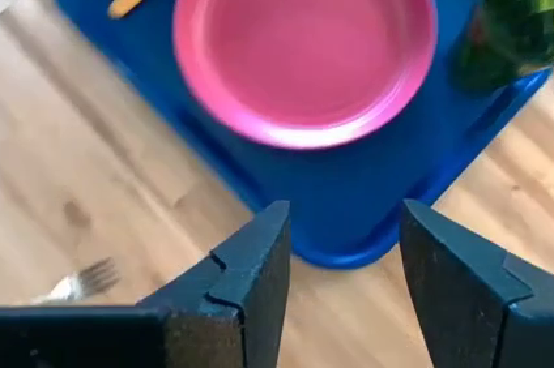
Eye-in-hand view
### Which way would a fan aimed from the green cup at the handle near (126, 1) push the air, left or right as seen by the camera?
left

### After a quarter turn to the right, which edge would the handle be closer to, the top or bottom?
top

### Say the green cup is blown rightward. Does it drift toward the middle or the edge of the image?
the edge

